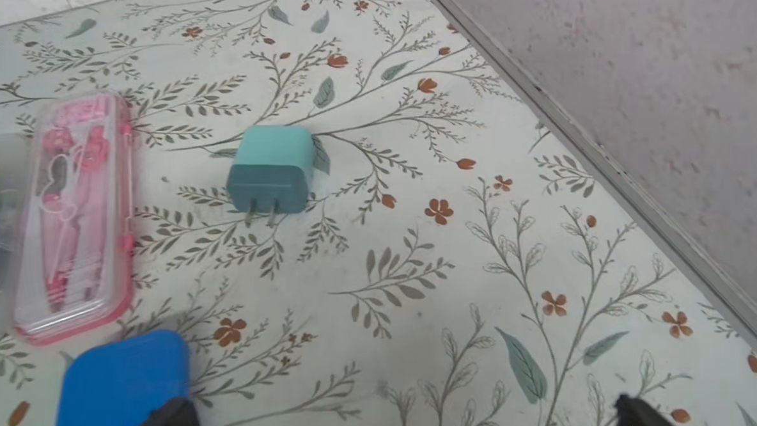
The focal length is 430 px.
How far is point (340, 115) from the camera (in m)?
0.30
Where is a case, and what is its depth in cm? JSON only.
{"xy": [74, 289], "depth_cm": 21.7}
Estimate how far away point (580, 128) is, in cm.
36.0
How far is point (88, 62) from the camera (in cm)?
33.5
